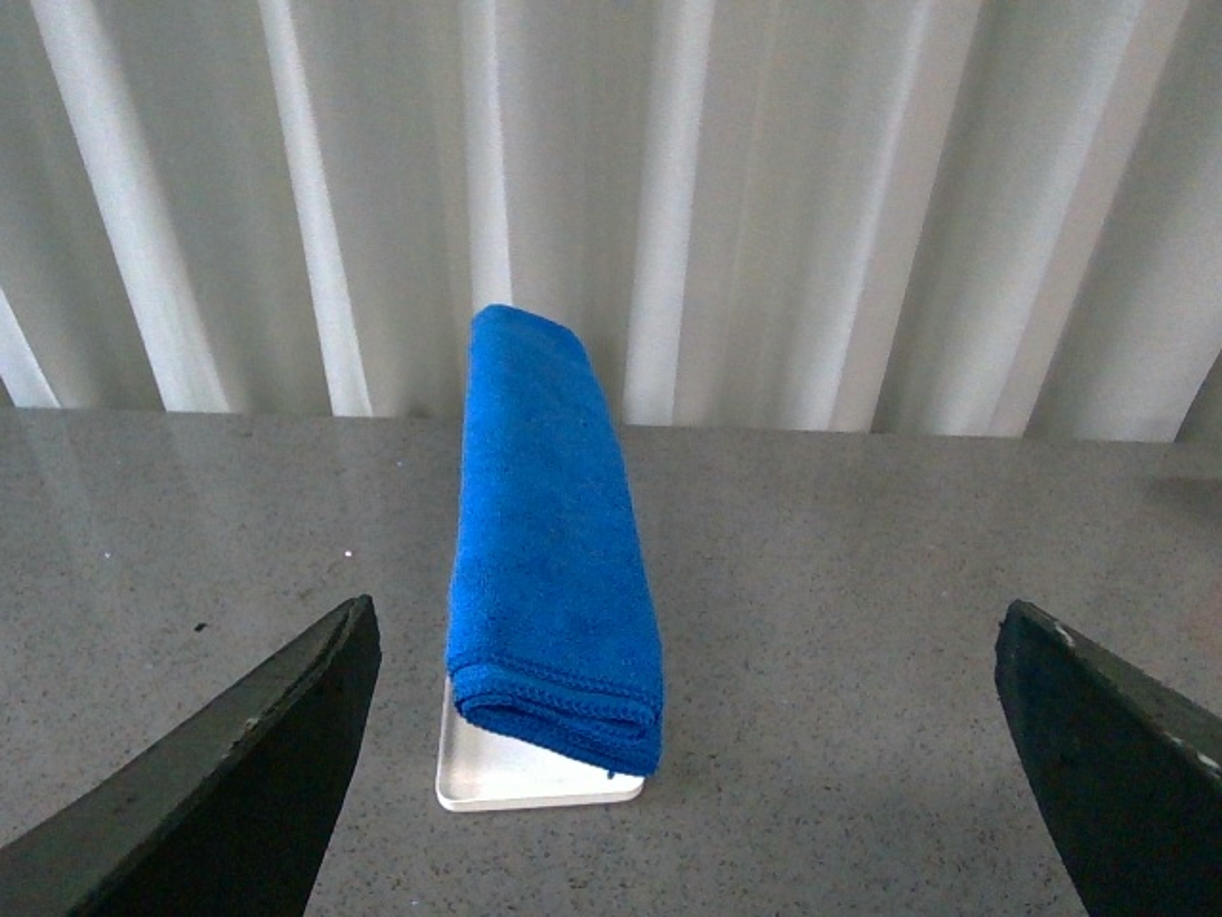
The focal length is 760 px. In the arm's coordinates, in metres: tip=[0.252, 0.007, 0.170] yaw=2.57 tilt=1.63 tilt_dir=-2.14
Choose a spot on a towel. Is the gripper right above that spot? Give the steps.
Towel: at (554, 554)
Going straight down, the gripper lands: below the picture
Offset right in the picture ≈ -0.030 m
Offset up in the picture ≈ 0.204 m
Picture right, in the arm's axes = (cos(yaw), sin(yaw)) = (cos(2.57), sin(2.57)) = (-0.841, 0.541)
Picture up, in the arm's axes = (-sin(yaw), cos(yaw)) = (-0.541, -0.841)
Move = offset right × picture right + offset up × picture up = -0.030 × (-0.841, 0.541) + 0.204 × (-0.541, -0.841) = (-0.085, -0.188) m
New position = tip + move = (0.252, 0.007) + (-0.085, -0.188) = (0.167, -0.181) m
Length of the move = √((-0.085)² + (-0.188)²) = 0.206 m
Lined up (within 0.02 m)? 0.206 ≥ 0.02, so no
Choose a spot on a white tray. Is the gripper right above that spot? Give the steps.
White tray: at (516, 774)
Going straight down, the gripper lands: below the picture
Offset right in the picture ≈ -0.051 m
Offset up in the picture ≈ 0.199 m
Picture right, in the arm's axes = (cos(yaw), sin(yaw)) = (cos(2.57), sin(2.57)) = (-0.841, 0.541)
Picture up, in the arm's axes = (-sin(yaw), cos(yaw)) = (-0.541, -0.841)
Move = offset right × picture right + offset up × picture up = -0.051 × (-0.841, 0.541) + 0.199 × (-0.541, -0.841) = (-0.065, -0.195) m
New position = tip + move = (0.252, 0.007) + (-0.065, -0.195) = (0.187, -0.188) m
Length of the move = √((-0.065)² + (-0.195)²) = 0.206 m
Lined up (within 0.02 m)? 0.206 ≥ 0.02, so no
